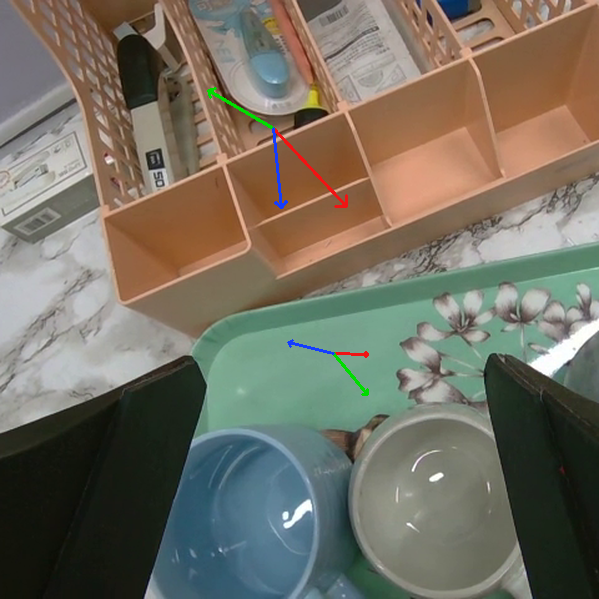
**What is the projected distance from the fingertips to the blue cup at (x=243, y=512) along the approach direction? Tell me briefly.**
About 1.7 centimeters.

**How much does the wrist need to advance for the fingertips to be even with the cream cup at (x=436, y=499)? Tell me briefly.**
1.6 centimeters along the approach axis.

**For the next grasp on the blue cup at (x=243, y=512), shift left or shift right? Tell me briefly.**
Left!

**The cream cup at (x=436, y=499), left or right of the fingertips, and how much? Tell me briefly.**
4.9 centimeters right to line up with the cream cup at (x=436, y=499).

